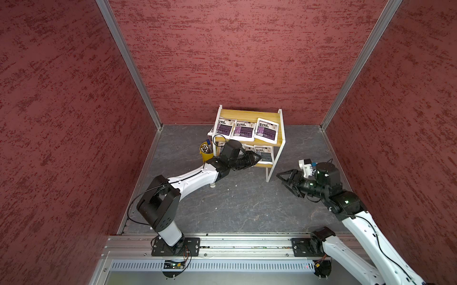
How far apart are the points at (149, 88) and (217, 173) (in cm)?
76.4
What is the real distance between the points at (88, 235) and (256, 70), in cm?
105.7
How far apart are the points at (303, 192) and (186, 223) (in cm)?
55.4
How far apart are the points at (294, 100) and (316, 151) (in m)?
0.354
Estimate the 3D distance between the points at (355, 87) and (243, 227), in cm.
95.8
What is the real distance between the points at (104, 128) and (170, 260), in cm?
63.9
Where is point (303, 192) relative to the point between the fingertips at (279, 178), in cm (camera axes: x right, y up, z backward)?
6.4, -3.0, 8.6
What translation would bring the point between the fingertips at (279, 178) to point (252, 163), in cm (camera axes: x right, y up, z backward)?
-11.4, 6.2, -1.0
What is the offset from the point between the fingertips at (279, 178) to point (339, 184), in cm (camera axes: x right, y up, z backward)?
14.1, 2.3, 18.0
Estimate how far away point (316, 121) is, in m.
1.254
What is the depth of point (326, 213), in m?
0.857
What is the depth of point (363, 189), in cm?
89.6
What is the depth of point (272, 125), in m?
0.764
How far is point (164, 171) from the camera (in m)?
0.994
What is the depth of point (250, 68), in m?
0.934
